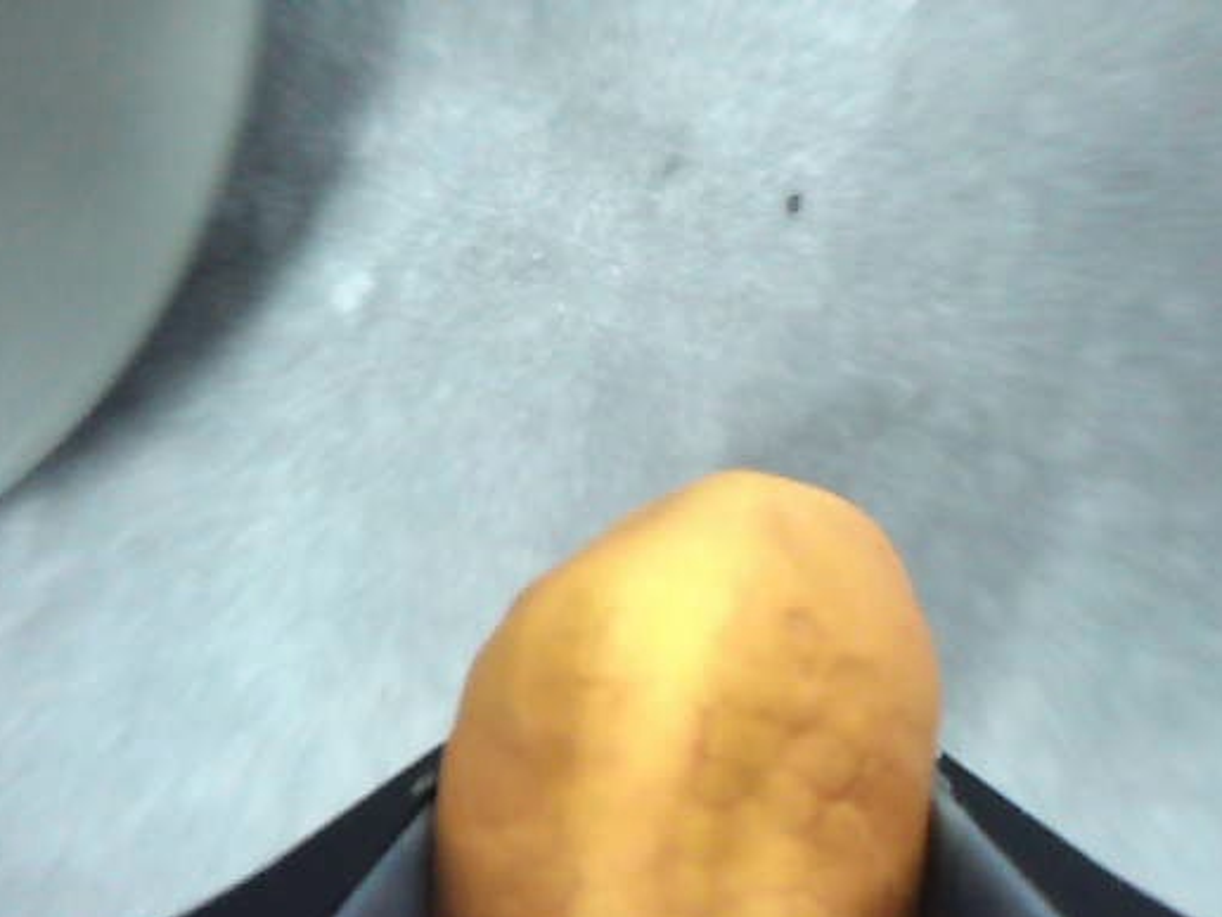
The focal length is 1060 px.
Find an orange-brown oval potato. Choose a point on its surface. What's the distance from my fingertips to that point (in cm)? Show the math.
Where the fingertips would meet: at (683, 771), depth ~ 13.4 cm
Orange-brown oval potato: at (683, 811), depth ~ 9.1 cm
Ahead = object depth - fingertip depth = 9.1 - 13.4 = -4.3 cm
Right of the fingertips ~ 0.0 cm
Down from the fingertips ~ -0.5 cm
Distance = sqrt(ahead**2 + right**2 + down**2) = sqrt((-4.3)**2 + 0.0**2 + (-0.5)**2) = 4.3 cm
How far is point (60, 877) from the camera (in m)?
0.218
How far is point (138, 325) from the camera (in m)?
0.181
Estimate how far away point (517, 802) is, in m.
0.097
